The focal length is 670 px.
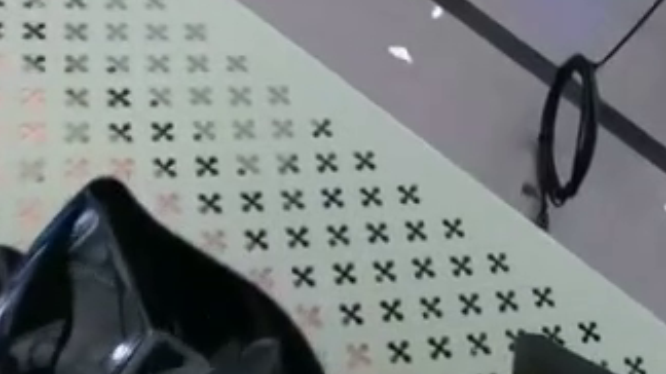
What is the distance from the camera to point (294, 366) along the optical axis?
13.2 centimetres

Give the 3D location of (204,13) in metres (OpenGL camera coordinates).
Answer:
(-0.040, 0.053, -0.211)

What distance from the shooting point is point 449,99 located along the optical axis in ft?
5.04

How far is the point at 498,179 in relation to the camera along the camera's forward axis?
1460 mm

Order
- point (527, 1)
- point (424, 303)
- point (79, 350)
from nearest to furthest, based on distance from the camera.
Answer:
point (79, 350) < point (424, 303) < point (527, 1)

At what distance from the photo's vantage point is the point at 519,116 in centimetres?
155.9

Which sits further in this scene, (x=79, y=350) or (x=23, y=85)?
(x=23, y=85)

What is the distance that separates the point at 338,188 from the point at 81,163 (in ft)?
0.23

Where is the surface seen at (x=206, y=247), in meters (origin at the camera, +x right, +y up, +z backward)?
(-0.033, -0.016, -0.175)

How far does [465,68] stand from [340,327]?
148.6 cm

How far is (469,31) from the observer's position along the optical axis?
165.0 cm

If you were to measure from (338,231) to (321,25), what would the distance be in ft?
4.66

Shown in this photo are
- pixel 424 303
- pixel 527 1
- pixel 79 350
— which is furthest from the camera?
pixel 527 1

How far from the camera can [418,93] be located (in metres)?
1.52

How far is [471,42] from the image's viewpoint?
64.44 inches

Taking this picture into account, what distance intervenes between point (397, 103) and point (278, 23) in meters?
0.32

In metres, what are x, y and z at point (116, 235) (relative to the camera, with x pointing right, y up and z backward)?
(-0.045, -0.010, -0.136)

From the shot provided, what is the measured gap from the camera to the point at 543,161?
147.3cm

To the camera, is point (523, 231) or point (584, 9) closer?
point (523, 231)

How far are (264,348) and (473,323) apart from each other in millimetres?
96

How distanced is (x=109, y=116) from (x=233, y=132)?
0.112 feet

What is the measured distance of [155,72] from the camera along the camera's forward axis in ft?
0.65

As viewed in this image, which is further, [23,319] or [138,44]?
[138,44]
